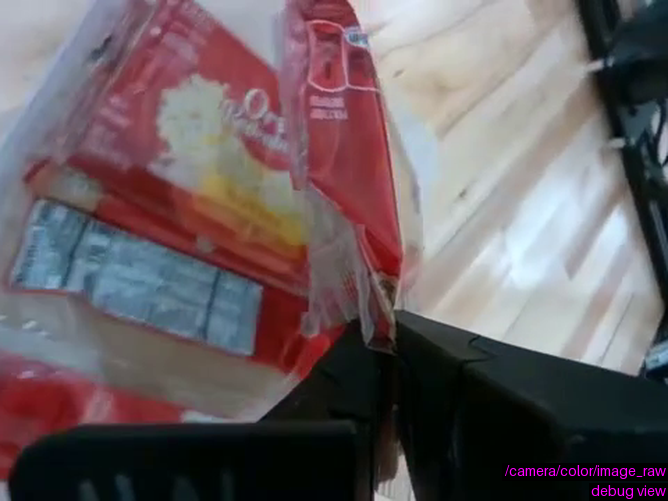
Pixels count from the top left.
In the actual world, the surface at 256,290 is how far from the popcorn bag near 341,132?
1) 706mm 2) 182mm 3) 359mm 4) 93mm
2

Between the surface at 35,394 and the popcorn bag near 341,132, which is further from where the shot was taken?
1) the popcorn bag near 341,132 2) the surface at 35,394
2

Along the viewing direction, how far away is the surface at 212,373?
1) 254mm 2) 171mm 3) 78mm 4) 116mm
1

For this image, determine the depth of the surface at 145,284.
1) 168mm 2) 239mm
2

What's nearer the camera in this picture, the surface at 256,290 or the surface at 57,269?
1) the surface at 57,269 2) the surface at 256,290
1

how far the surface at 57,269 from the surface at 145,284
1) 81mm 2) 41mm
2

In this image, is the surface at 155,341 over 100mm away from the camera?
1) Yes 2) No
1

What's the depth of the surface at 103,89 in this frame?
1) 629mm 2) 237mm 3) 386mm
2

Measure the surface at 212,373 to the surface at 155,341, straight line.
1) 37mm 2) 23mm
1

